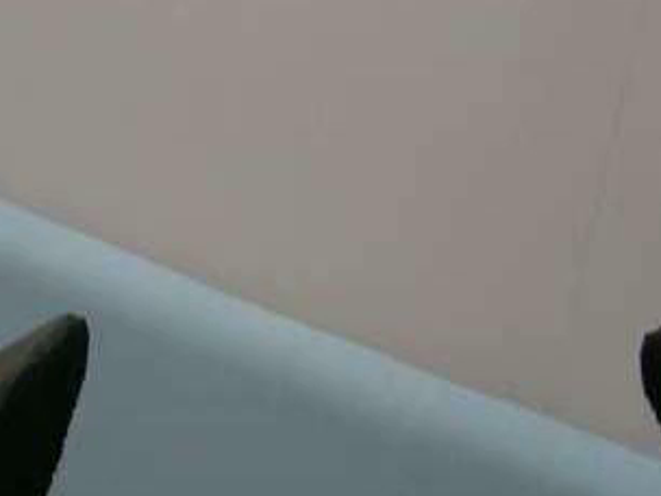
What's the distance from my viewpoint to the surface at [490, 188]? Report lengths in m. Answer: 0.565 metres or so.
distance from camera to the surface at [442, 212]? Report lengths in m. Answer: 0.573 metres, roughly.
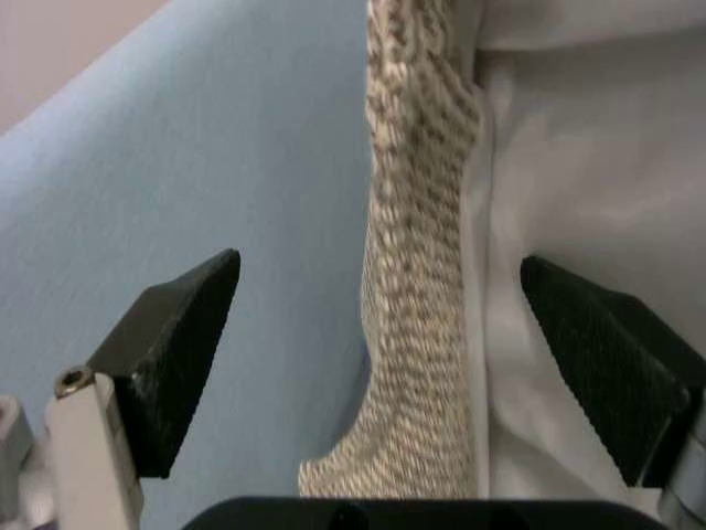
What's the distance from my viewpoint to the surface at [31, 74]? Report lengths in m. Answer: 0.364 metres or so.
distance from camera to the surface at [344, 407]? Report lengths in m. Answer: 0.479 metres, roughly.
